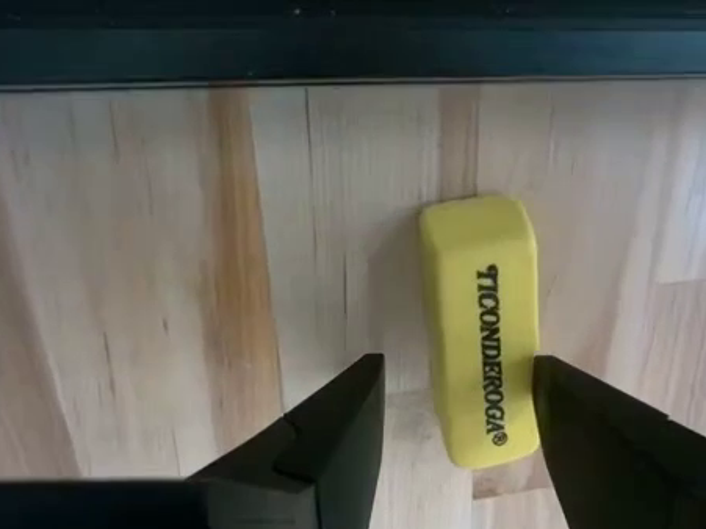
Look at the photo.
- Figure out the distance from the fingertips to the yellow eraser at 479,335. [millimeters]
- 10 mm
